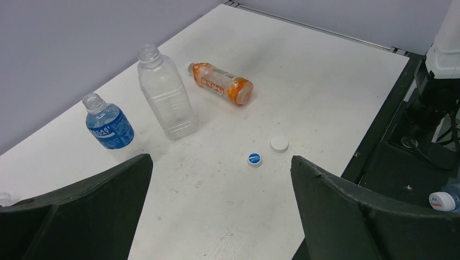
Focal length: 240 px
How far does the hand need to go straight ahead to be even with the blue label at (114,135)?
Roughly 18.0 cm ahead of the tips.
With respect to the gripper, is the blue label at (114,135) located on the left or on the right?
The blue label at (114,135)? left.
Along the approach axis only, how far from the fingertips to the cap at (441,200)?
8.1 cm more.
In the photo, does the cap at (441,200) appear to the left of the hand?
Nope.
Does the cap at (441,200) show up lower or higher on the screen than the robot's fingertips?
In the image, the cap at (441,200) appears lower than the robot's fingertips.
